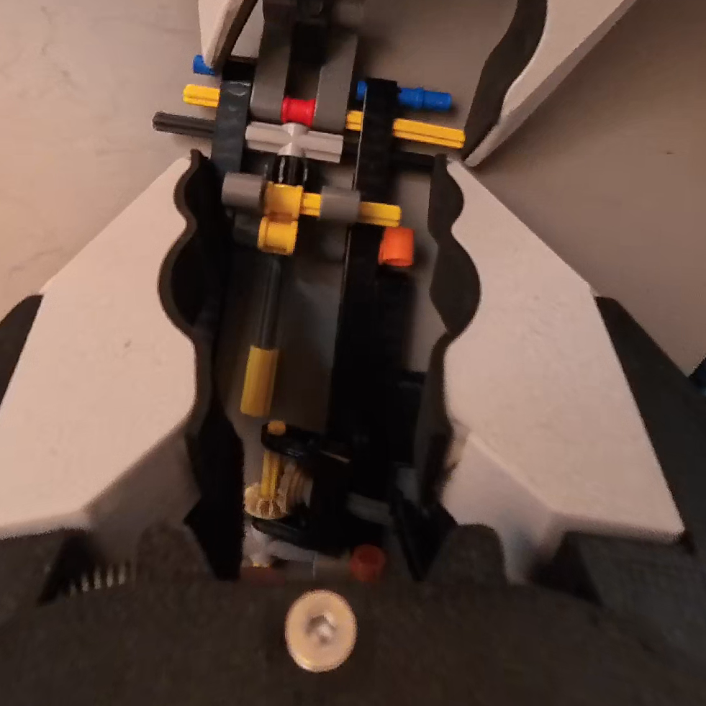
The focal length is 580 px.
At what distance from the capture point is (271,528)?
0.482ft

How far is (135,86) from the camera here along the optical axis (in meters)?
0.139

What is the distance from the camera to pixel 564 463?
0.072 m

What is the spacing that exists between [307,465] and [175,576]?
0.082 metres

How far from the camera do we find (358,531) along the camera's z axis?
149mm

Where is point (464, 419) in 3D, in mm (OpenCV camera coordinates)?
(13, 7, 76)

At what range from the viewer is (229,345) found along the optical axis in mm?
151

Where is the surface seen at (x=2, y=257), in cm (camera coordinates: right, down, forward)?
(-9.2, -2.6, 14.4)

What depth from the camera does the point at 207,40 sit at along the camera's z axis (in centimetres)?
11.9

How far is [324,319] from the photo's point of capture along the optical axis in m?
0.151

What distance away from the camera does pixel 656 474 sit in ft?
0.236

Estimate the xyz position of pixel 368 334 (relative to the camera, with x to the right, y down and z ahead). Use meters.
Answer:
(0.003, -0.006, 0.143)

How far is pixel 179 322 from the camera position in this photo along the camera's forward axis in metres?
0.086
